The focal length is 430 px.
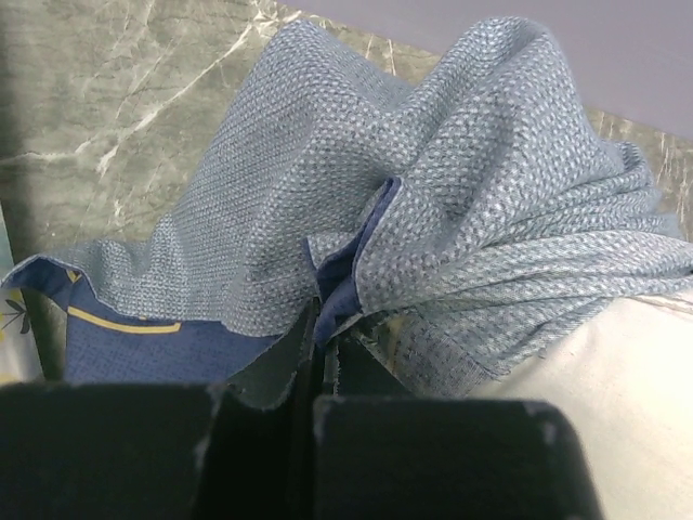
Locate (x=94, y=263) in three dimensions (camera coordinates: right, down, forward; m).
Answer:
(-0.141, 0.001, 0.238)

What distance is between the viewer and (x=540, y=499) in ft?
0.094

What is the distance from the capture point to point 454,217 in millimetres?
118

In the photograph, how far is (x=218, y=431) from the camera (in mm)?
37

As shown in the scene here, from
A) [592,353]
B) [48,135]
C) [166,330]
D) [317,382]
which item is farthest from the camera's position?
[48,135]

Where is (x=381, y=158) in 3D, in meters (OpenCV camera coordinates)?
(0.011, -0.030, 0.124)

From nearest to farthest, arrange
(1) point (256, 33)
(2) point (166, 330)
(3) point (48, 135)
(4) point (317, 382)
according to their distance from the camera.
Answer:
(4) point (317, 382), (2) point (166, 330), (3) point (48, 135), (1) point (256, 33)

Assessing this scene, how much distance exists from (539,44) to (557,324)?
3.02 inches

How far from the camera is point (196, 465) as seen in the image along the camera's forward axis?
0.032 m

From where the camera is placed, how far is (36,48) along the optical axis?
0.884ft

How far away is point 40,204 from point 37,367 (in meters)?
0.103

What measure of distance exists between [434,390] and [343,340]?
3.5 cm

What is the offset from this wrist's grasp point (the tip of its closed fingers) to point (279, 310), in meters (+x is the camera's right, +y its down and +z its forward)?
(-0.018, 0.000, 0.004)

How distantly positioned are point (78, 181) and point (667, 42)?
1.626 ft

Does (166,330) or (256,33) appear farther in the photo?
(256,33)

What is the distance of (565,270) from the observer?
11.2 cm

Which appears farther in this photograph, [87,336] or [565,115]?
[87,336]

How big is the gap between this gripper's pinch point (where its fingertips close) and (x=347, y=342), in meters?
0.044

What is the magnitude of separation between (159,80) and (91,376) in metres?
0.203

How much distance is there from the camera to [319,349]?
0.102 metres

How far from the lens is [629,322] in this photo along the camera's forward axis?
0.112 meters

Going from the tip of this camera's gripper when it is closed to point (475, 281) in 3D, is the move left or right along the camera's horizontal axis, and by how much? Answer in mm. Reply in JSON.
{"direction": "right", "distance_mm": 40}

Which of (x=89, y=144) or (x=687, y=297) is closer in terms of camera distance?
(x=687, y=297)

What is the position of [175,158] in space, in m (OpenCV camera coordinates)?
(-0.119, -0.073, 0.298)

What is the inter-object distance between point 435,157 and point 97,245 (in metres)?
0.215

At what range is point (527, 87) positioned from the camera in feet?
0.358

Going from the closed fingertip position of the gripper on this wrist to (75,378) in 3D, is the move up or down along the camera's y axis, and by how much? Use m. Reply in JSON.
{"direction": "down", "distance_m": 0.048}
